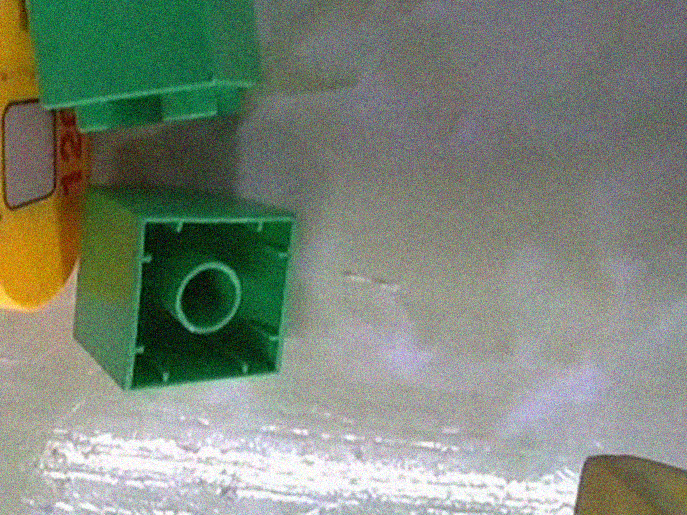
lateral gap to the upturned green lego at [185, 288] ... left by 1.6 centimetres
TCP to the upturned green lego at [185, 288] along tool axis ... 6.5 centimetres
